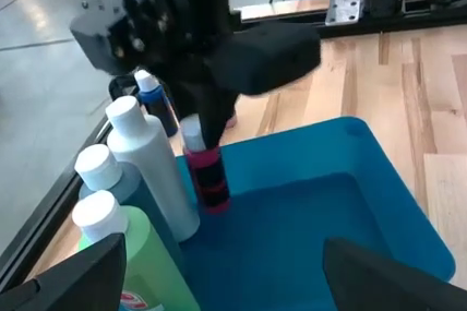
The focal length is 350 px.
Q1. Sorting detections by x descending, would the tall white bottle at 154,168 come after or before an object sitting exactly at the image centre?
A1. after

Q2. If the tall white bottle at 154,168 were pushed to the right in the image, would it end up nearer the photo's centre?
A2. yes

